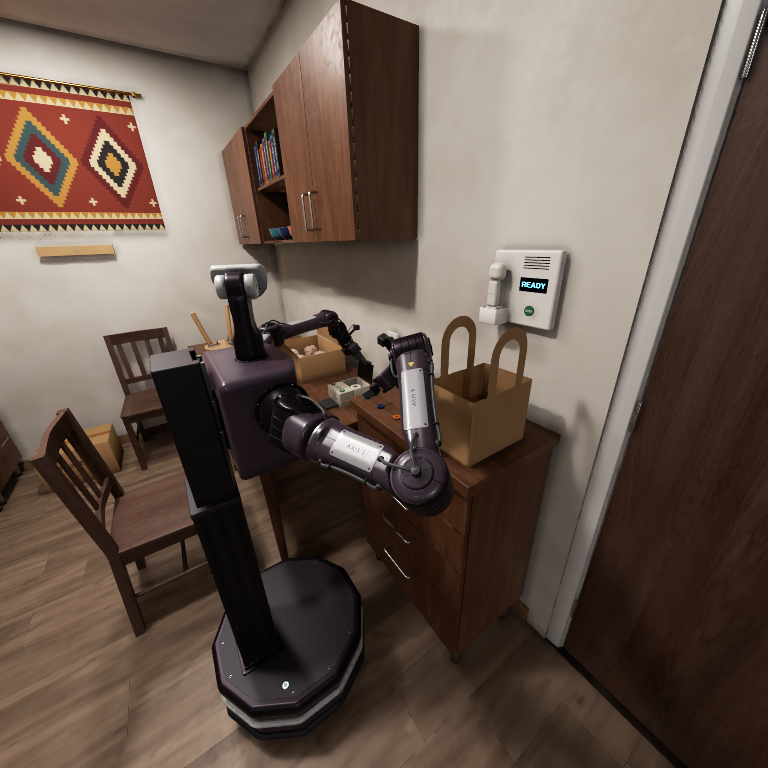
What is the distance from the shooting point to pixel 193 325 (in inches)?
108.90

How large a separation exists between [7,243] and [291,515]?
8.106ft

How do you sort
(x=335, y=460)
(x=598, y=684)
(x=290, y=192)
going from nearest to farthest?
(x=335, y=460), (x=598, y=684), (x=290, y=192)

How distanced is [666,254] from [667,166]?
17.5 centimetres

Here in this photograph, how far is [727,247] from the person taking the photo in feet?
2.15

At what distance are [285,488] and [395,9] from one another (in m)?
2.38

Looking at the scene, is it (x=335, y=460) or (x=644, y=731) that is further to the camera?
(x=644, y=731)

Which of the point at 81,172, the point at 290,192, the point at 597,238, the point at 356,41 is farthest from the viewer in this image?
the point at 81,172

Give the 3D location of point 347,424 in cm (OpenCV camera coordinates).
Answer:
(-16.2, 18.0, 145.5)

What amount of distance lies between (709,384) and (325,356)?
158.9 cm

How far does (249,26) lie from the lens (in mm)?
1938

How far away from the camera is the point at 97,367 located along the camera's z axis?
2502 millimetres

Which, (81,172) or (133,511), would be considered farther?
(81,172)

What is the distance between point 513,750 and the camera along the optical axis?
1042 mm

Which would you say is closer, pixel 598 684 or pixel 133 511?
pixel 598 684

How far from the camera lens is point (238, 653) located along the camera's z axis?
1080mm

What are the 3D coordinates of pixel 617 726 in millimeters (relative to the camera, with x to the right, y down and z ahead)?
(775, 1137, 1085)

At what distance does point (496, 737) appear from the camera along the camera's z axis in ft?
3.51

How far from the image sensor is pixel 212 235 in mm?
2637

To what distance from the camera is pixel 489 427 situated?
2.933 ft

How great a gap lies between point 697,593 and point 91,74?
12.443 ft

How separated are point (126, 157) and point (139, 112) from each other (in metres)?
0.30

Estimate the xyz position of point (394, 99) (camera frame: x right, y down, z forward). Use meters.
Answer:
(0.036, -0.978, 1.123)
